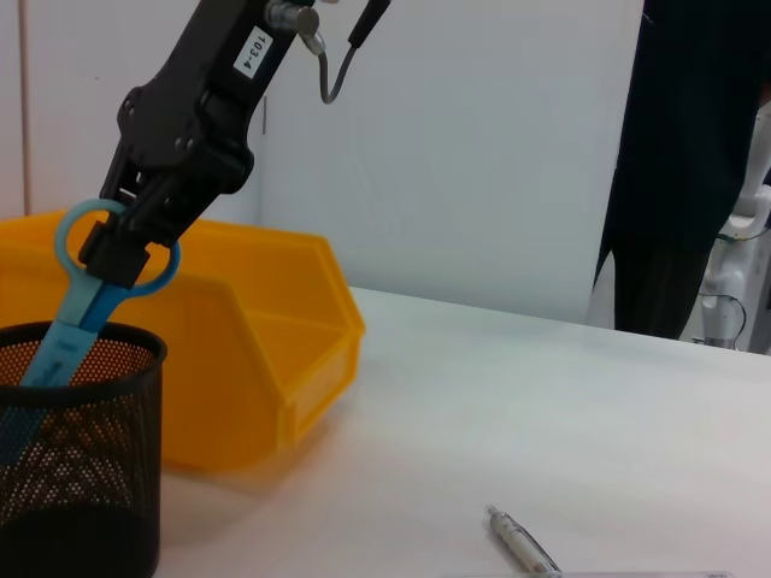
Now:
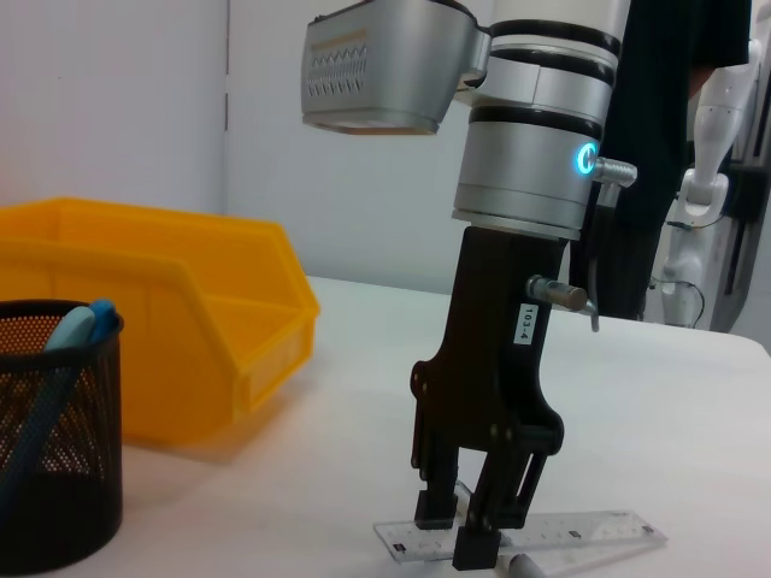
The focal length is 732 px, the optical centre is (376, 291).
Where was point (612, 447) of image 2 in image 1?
[682, 484]
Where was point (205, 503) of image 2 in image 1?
[248, 541]
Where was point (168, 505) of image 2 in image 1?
[209, 542]
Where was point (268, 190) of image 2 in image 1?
[305, 199]
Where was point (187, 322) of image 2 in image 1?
[231, 344]
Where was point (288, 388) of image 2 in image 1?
[331, 410]
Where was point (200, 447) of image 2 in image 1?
[241, 476]
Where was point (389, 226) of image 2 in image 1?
[430, 238]
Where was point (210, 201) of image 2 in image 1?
[246, 210]
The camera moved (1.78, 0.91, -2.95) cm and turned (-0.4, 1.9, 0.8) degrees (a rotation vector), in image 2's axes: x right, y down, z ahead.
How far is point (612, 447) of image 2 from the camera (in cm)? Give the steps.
Same point in image 1: (682, 484)
Lens distortion: small
Without the rotation = (682, 484) rotated by (0.4, -1.9, -0.8) degrees = (656, 472)
Shift in x = 656 - 612 = 44 px
Pixels from centre = 656 - 376 = 280 px
Depth = (focal length · move right - pixels from centre · move ahead) / shift = (732 · 1.78 - 280 · (-2.95)) / 44 = (1302.96 - (-826)) / 44 = 2128.96 / 44 = 48.4 cm
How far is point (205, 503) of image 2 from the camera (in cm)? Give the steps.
Same point in image 1: (248, 541)
Lens distortion: small
Without the rotation = (248, 541) rotated by (0.4, -1.9, -0.8) degrees = (227, 539)
Shift in y = 539 - 503 = 36 px
Pixels from centre = 539 - 291 = 248 px
Depth = (focal length · move down - pixels from centre · move ahead) / shift = (732 · 0.91 - 248 · (-2.95)) / 36 = (666.12 - (-731.6)) / 36 = 1397.72 / 36 = 38.8 cm
